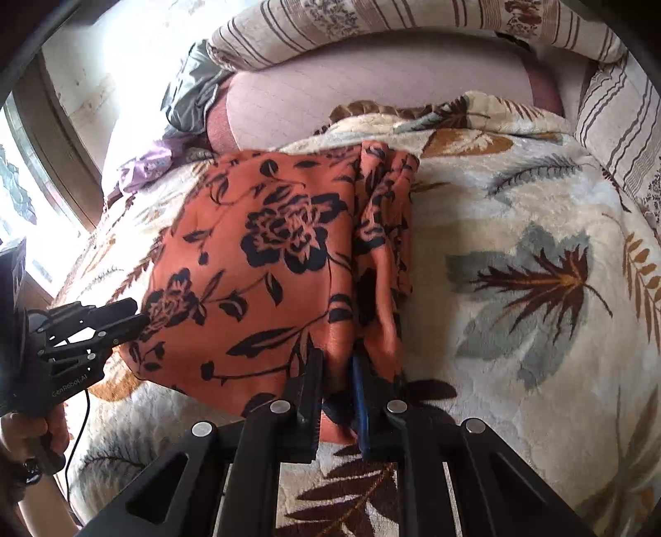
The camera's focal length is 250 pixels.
Would you say the orange floral garment at (x=265, y=264) sits under 30 centimeters away from the camera? -> Yes
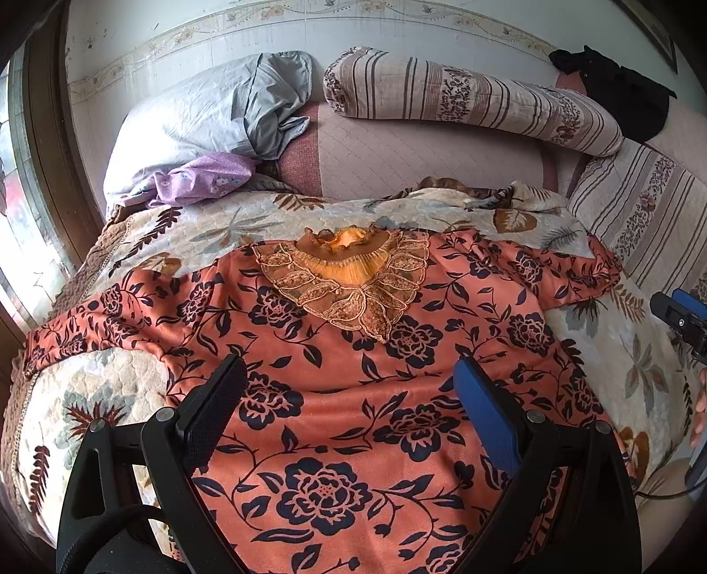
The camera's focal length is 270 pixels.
Would you say the spot at (x=294, y=293) sits under 10 centimeters away from the camera? -> No
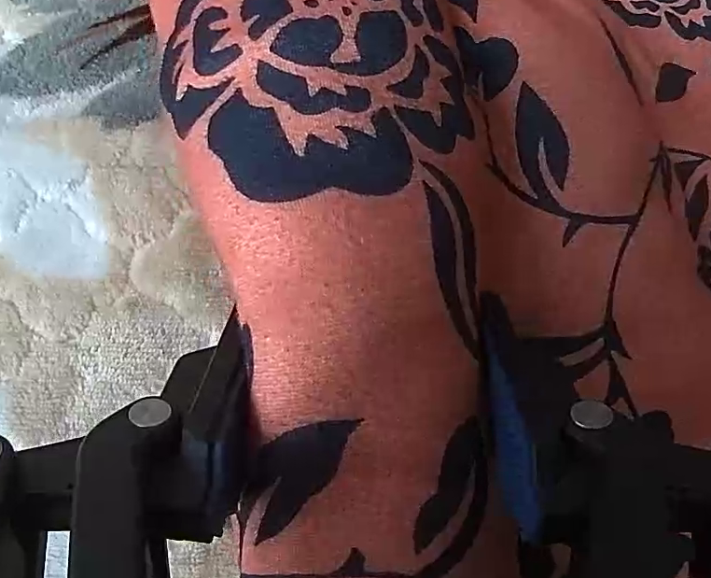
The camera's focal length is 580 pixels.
Would you say the orange garment at (x=375, y=140) sits under 5 centimeters away from the camera? -> No
